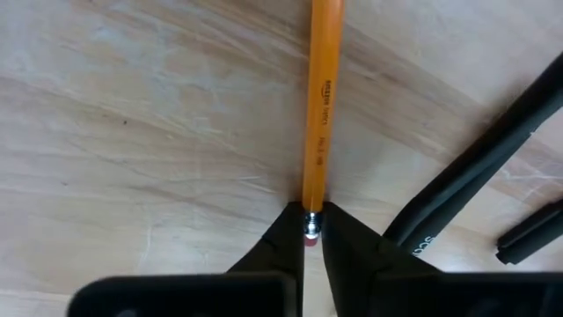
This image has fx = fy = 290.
Operator: From this vantage point, how far off is the black pen located at (465, 180)? Answer in a sentence.
Robot: From where the picture was taken, the black pen located at (465, 180) is about 94 millimeters away.
Operator: How far apart are the thin orange pencil located at (318, 105) and the black pen located at (465, 180) in real space, point to point? Answer in a sentence.
Robot: The straight-line distance between the thin orange pencil located at (318, 105) and the black pen located at (465, 180) is 59 millimeters.
Operator: Between pixel (100, 260) and the thin orange pencil located at (318, 105), which is nearer the lens? Answer in a sentence.
Robot: Between pixel (100, 260) and the thin orange pencil located at (318, 105), the nearer to the camera turns out to be the thin orange pencil located at (318, 105).
Operator: Camera distance of pixel (131, 188)? Answer in a sentence.
Robot: The distance between the lens and pixel (131, 188) is 82 millimeters.
Operator: depth from camera for pixel (78, 213)
Answer in a sentence.
Robot: The camera sees pixel (78, 213) at a depth of 85 millimeters.
Operator: Give the depth of pixel (269, 195) relative to the camera. Answer in a sentence.
Robot: From where the picture was taken, pixel (269, 195) is about 90 millimeters away.
Operator: what is distance between pixel (269, 195) and pixel (100, 260)
Answer in a sentence.
Robot: As the crow flies, pixel (269, 195) to pixel (100, 260) is 64 millimeters.
Operator: How much distance lies between pixel (131, 188) and pixel (119, 87), point to point? Answer in a sentence.
Robot: The vector from pixel (131, 188) to pixel (119, 87) has a length of 31 millimeters.
